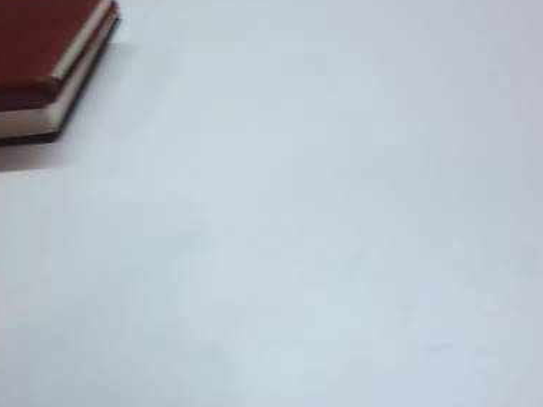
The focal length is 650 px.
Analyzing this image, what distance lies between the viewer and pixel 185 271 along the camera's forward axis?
0.292 m

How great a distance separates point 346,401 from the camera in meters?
0.235

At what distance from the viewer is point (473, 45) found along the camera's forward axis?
0.412 m

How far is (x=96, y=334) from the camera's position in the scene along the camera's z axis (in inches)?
10.67

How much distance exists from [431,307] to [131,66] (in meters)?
0.288

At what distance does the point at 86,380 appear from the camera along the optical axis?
254 millimetres

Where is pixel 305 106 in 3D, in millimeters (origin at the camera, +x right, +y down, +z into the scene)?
(20, -57, 384)

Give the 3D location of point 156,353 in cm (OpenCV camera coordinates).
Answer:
(-4.6, 6.0, 26.0)

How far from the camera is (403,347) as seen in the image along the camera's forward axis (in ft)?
0.818

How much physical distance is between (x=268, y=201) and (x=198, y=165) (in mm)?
53

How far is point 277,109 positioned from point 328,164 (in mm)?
64

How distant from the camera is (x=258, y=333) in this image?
0.262 m

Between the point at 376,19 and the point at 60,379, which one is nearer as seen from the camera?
the point at 60,379

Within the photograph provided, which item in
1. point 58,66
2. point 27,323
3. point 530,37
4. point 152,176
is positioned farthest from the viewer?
point 530,37

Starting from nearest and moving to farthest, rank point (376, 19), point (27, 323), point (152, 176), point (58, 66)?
point (27, 323), point (152, 176), point (58, 66), point (376, 19)

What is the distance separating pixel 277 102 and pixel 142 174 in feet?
0.312

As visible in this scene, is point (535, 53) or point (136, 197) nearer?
point (136, 197)

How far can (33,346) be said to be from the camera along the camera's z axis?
270mm

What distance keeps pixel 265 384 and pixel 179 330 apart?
1.79 inches

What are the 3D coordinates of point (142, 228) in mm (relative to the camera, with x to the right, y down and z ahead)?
(-64, 12, 319)

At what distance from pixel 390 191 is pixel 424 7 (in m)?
0.199

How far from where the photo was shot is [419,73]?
395 mm

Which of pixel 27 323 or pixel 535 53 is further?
pixel 535 53
